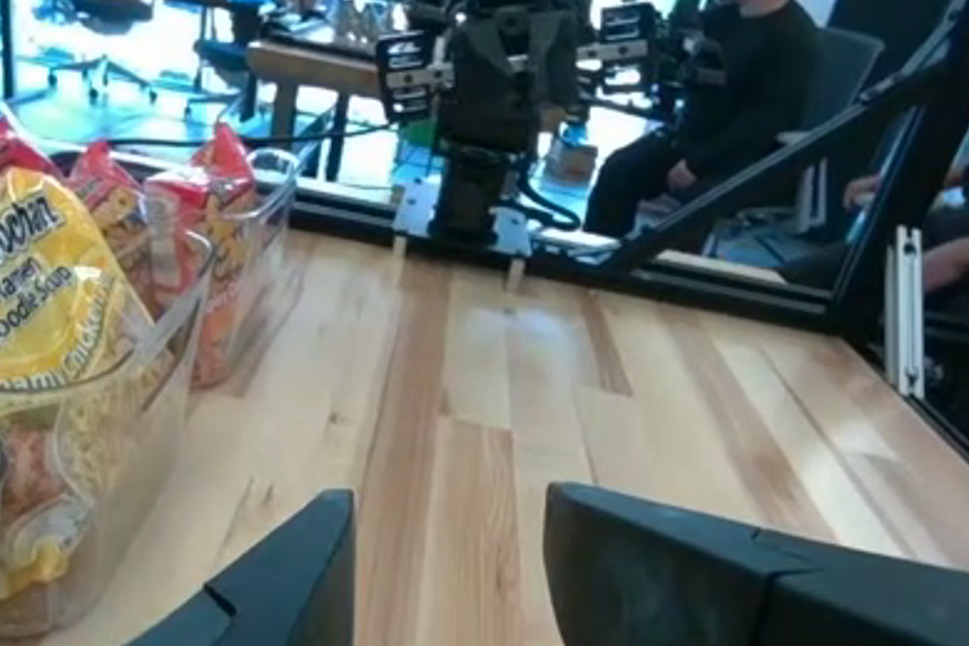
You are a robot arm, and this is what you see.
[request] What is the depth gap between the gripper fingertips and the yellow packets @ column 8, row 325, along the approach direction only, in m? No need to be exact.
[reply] 0.17
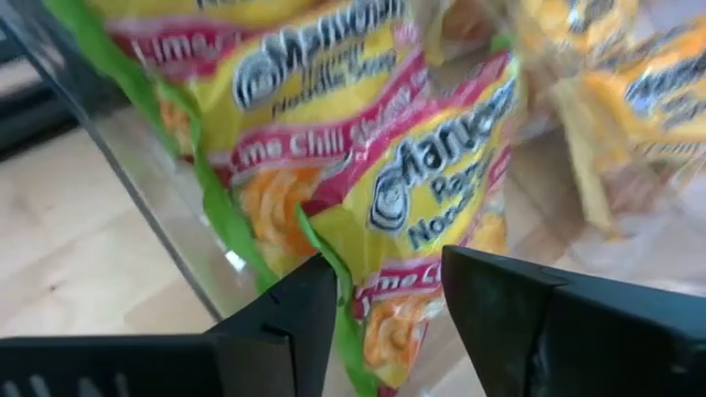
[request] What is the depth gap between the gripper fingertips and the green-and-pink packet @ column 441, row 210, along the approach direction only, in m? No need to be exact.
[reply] 0.02
